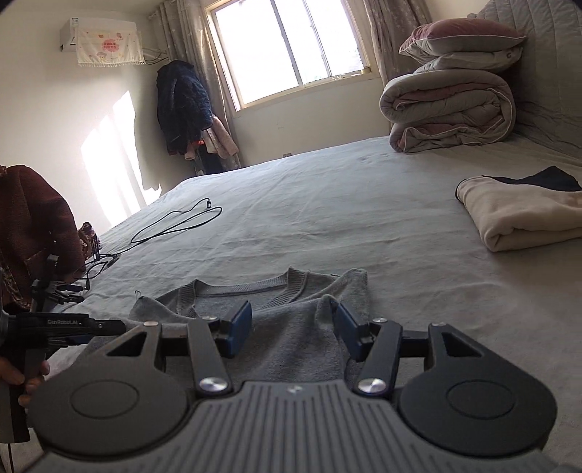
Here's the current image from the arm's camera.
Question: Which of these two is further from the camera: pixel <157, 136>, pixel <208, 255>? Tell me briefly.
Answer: Of the pair pixel <157, 136> and pixel <208, 255>, the one farther out is pixel <157, 136>.

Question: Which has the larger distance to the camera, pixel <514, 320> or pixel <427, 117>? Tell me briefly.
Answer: Comparing pixel <514, 320> with pixel <427, 117>, the object at greater depth is pixel <427, 117>.

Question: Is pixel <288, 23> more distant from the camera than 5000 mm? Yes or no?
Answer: No

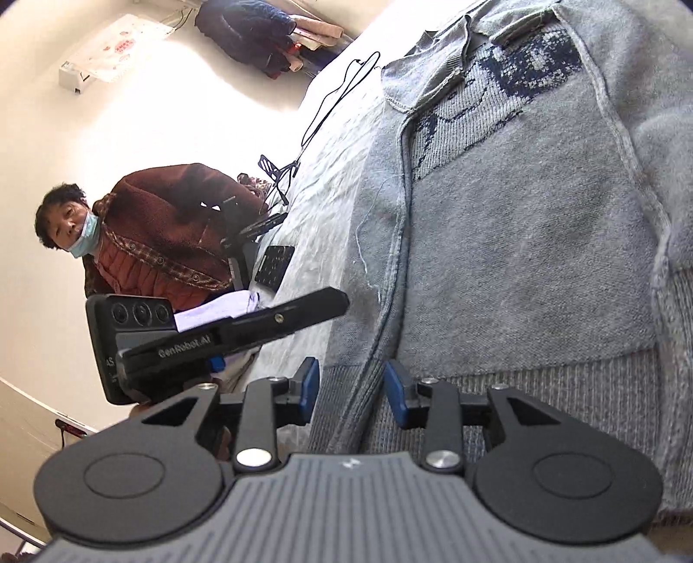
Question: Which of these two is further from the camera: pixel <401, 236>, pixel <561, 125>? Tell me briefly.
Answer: Of the pair pixel <401, 236> and pixel <561, 125>, the one farther out is pixel <401, 236>.

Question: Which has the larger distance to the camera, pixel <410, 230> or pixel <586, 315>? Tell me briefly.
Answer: Comparing pixel <410, 230> with pixel <586, 315>, the object at greater depth is pixel <410, 230>.

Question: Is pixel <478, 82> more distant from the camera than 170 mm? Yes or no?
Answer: Yes

